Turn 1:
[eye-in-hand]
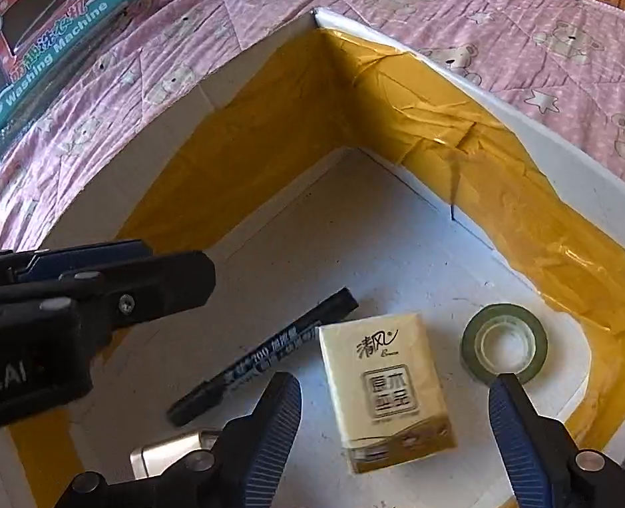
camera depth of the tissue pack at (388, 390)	18.2 centimetres
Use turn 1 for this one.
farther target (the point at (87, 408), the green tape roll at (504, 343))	The point at (87, 408)
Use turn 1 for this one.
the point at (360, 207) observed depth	26.6 centimetres
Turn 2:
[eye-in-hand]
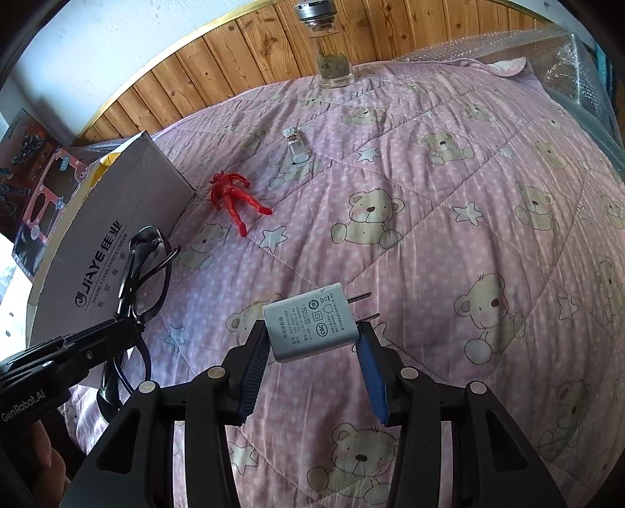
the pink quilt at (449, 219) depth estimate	17.4 centimetres
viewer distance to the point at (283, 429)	13.6 centimetres
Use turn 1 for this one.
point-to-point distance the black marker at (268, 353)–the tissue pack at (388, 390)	7.8 centimetres
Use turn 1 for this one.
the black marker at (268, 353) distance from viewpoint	23.1 centimetres
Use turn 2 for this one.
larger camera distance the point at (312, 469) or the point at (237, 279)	The point at (237, 279)
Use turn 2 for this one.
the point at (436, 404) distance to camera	5.9 centimetres
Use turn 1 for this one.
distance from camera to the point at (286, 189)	27.3 centimetres
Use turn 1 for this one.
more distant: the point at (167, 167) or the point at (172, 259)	The point at (167, 167)
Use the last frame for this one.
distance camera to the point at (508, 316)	12.4 centimetres
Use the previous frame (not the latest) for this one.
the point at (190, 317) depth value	27.0 centimetres
